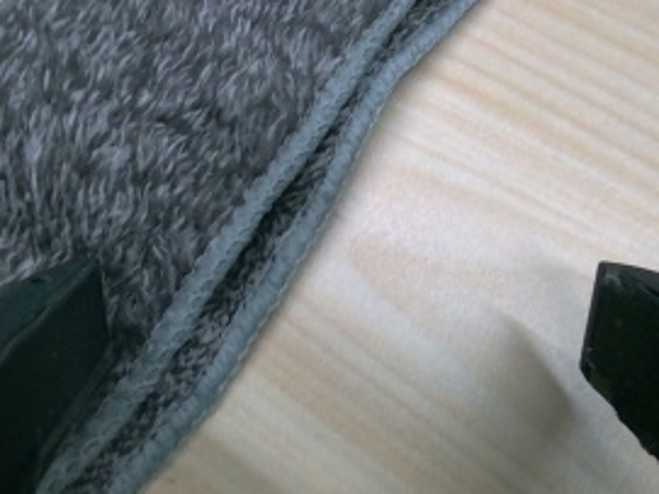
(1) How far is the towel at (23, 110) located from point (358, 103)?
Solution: About 2.6 inches.
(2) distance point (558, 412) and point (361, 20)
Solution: ~3.6 inches
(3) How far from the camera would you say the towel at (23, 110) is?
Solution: About 3.8 inches from the camera.
